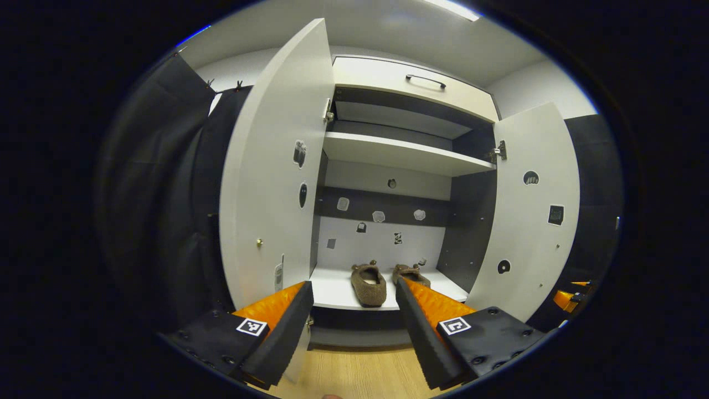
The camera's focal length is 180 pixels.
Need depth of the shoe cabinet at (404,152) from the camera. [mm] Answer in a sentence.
The distance from the camera to the shoe cabinet at (404,152) is 426 mm.
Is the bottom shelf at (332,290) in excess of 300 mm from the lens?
Yep.
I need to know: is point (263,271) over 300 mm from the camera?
Nope.
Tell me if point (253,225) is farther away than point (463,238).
Nope.
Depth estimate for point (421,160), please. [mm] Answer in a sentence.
In this image, the depth of point (421,160) is roughly 478 mm.
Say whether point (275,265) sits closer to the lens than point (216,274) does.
Yep.
